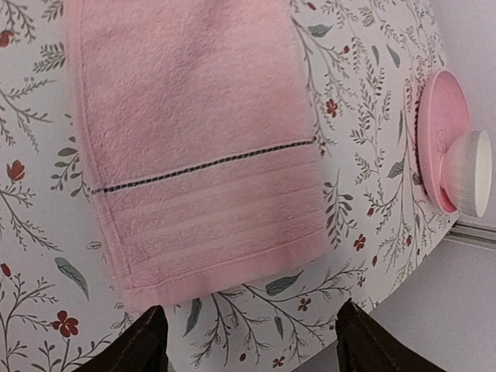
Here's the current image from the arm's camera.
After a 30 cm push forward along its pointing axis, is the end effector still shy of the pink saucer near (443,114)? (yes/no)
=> No
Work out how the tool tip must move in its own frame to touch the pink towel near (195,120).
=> Left: 3.3 cm, up: 5.7 cm, forward: 9.3 cm
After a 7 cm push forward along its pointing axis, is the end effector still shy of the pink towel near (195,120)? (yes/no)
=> Yes
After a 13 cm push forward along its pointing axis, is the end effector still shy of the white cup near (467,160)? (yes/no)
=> Yes
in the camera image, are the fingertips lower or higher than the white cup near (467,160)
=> Lower
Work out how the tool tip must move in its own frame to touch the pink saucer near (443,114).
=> Right: 28.0 cm, up: 5.1 cm, forward: 25.1 cm
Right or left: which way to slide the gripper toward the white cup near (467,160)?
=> Right
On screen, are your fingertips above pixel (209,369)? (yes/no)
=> Yes
